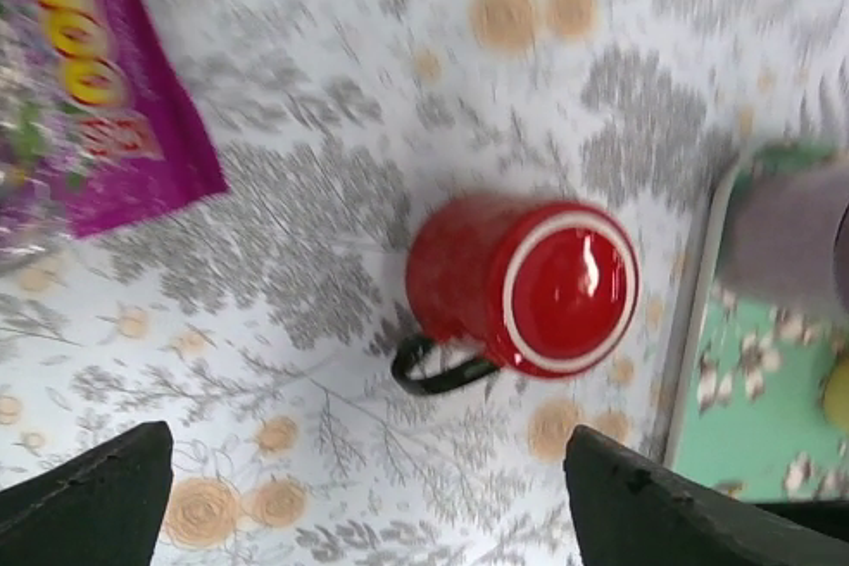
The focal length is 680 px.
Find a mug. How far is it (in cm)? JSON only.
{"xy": [525, 278], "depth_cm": 28.7}
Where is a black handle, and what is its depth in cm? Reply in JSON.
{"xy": [416, 345], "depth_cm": 36.5}
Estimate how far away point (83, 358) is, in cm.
31.5
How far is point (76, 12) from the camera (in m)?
0.233
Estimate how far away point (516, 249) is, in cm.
28.4
